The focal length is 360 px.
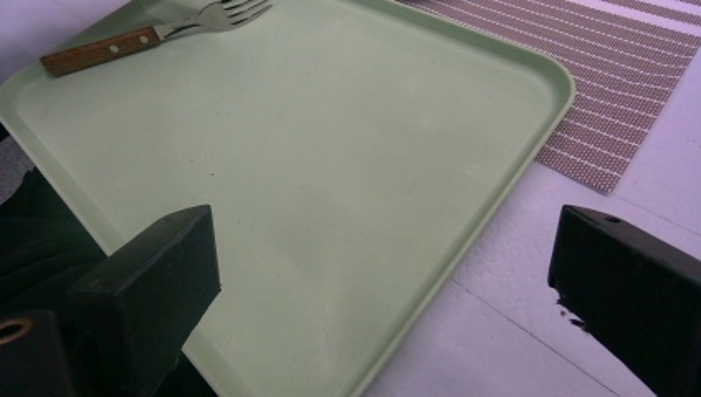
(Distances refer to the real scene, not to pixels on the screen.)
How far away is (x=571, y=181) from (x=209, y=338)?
209 mm

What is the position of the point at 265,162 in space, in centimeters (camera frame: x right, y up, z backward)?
(-5.4, 2.3, -23.1)

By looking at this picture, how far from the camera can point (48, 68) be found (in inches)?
11.87

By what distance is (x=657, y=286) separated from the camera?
0.067m

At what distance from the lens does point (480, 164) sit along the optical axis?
0.684 ft

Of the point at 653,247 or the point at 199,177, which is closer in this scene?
the point at 653,247

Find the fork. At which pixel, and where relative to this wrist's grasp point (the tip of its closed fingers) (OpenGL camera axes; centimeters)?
[157,33], offset (-17.6, 15.0, -19.9)

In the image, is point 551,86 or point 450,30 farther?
point 450,30

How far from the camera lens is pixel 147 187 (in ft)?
0.769

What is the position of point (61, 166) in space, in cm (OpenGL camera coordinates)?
(-20.6, 2.3, -25.5)

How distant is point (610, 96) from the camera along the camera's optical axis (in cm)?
22.3

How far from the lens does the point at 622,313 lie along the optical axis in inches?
2.93

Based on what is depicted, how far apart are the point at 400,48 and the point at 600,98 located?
13.6cm

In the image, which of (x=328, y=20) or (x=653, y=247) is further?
(x=328, y=20)

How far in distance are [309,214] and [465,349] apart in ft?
0.349

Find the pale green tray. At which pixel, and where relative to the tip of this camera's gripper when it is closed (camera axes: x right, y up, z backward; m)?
[529, 149], offset (0.094, 0.034, -0.092)

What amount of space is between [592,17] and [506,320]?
23.6cm

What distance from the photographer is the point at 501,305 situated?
0.560 feet

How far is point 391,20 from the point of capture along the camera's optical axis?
0.934 feet
